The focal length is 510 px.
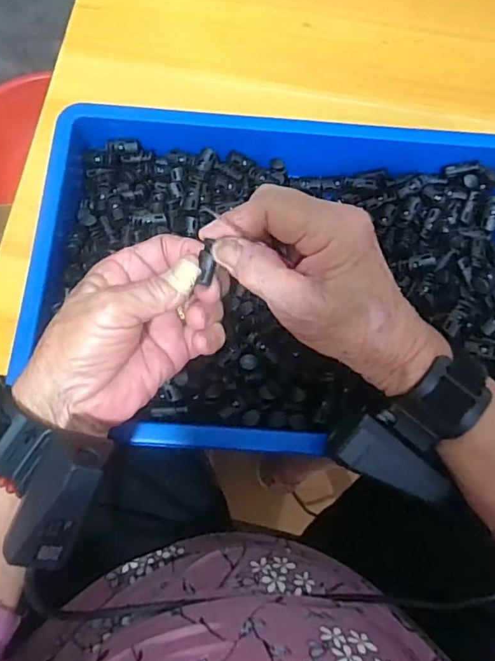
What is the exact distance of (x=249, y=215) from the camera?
27.4 centimetres

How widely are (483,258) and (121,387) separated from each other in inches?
11.25

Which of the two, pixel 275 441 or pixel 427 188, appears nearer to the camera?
pixel 275 441

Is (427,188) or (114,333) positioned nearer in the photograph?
(114,333)

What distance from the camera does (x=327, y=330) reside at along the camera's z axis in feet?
0.899

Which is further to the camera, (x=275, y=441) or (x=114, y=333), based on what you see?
(x=275, y=441)

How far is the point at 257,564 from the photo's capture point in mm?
417

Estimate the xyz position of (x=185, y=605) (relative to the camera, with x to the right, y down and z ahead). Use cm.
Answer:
(-4.4, 17.9, 37.4)

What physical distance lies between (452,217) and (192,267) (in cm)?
24.0

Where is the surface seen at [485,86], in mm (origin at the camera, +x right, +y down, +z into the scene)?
(239, -252, 493)

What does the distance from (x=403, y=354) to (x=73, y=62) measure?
0.399m

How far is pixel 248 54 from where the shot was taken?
0.475 m

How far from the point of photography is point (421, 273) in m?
0.390

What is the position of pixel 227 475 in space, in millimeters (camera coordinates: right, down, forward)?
(-36, 224, 884)

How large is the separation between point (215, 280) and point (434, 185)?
230 millimetres

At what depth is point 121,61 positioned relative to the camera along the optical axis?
17.81 inches

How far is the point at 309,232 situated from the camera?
0.860 ft

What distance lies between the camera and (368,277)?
26.9 centimetres

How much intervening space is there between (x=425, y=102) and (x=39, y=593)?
1.802 ft

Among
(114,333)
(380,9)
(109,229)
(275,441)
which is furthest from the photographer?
(380,9)

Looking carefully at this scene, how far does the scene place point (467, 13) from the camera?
504 millimetres

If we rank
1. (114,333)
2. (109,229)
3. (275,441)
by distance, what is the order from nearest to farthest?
1. (114,333)
2. (275,441)
3. (109,229)

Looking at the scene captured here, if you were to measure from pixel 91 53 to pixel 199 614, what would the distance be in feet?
1.545
